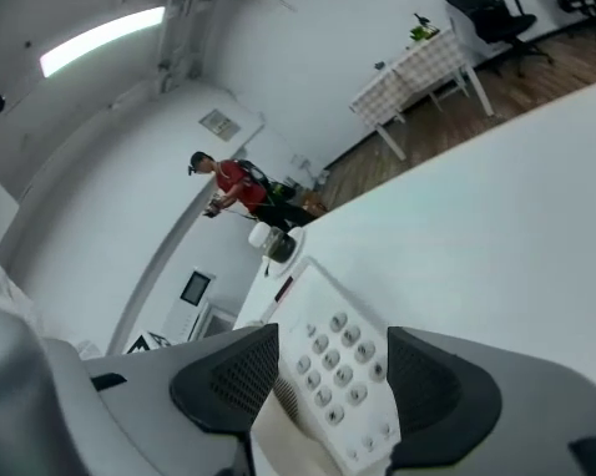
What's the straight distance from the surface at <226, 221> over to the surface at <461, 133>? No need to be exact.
271 centimetres.
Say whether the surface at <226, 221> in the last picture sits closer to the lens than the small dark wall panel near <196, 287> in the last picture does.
No.
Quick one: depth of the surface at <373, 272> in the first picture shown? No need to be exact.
23 centimetres.
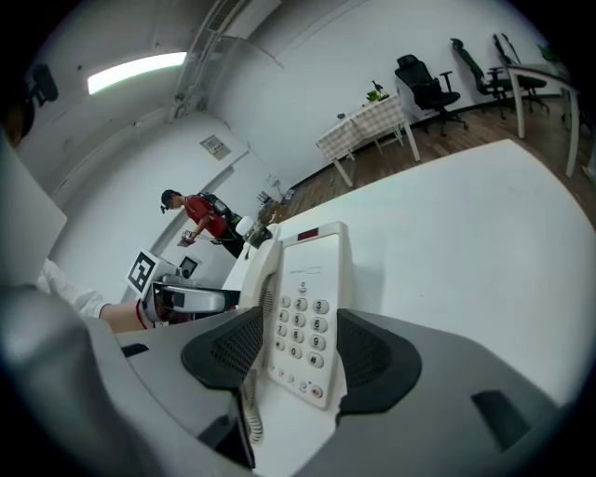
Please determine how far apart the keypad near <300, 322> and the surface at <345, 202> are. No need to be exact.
26 centimetres.
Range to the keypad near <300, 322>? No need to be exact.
15 centimetres.
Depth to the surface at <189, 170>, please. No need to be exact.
190 centimetres.
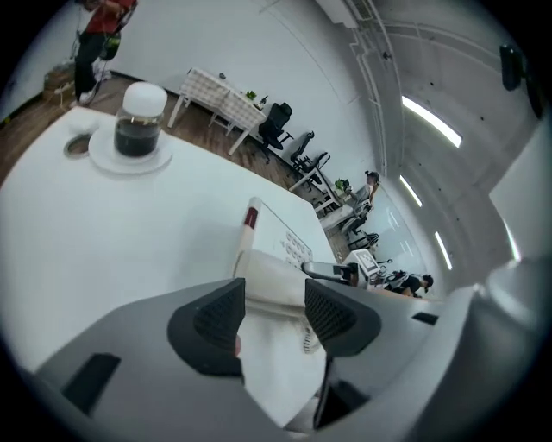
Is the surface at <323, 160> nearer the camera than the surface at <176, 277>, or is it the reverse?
The surface at <176, 277>.
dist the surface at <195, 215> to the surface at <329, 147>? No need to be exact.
413 centimetres.
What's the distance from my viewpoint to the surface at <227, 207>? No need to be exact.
25 centimetres.
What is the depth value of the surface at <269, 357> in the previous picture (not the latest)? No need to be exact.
16 centimetres.
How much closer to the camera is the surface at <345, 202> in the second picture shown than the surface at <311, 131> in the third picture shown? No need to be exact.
255 centimetres.
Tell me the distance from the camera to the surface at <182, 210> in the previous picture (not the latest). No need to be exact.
179 centimetres.
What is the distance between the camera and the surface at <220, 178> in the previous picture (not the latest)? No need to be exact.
232 centimetres.
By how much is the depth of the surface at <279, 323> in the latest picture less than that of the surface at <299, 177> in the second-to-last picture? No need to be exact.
290 centimetres.
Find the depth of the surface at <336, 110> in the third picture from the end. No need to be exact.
239 centimetres.
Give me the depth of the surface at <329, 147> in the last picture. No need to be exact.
334 centimetres.
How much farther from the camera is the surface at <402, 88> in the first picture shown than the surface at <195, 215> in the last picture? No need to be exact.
85 centimetres.
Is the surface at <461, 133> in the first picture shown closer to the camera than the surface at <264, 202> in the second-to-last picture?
Yes.
